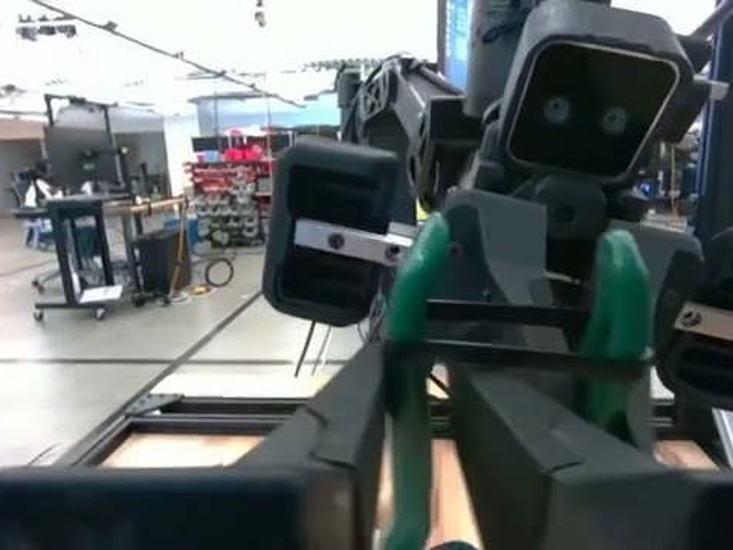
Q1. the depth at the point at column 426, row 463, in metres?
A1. 0.10 m or so.

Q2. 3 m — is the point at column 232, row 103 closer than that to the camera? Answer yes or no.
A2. no

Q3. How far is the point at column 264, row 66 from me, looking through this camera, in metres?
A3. I'd say 5.15 m.

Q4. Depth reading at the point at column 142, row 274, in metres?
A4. Its depth is about 4.06 m.

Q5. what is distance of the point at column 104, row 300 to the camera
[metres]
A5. The point at column 104, row 300 sits about 3.74 m away.

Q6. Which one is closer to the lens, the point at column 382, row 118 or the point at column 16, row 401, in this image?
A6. The point at column 382, row 118 is nearer.

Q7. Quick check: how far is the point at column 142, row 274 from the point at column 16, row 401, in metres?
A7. They're about 1.69 m apart.

